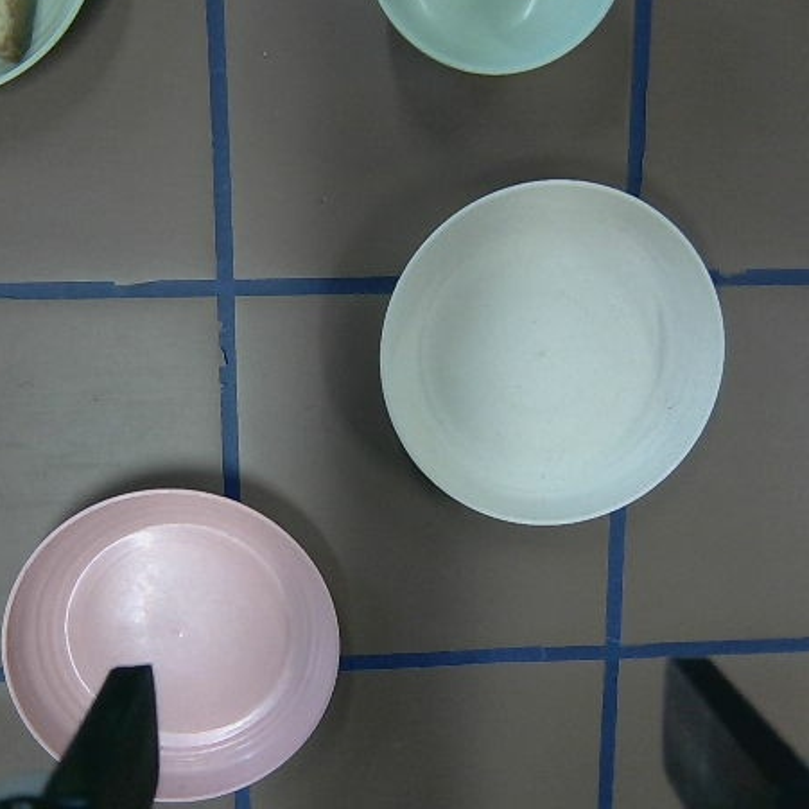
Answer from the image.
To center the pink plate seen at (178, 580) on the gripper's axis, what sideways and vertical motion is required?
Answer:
11.5 centimeters to the left; 10.7 centimeters down
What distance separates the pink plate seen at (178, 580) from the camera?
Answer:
around 52.6 centimeters
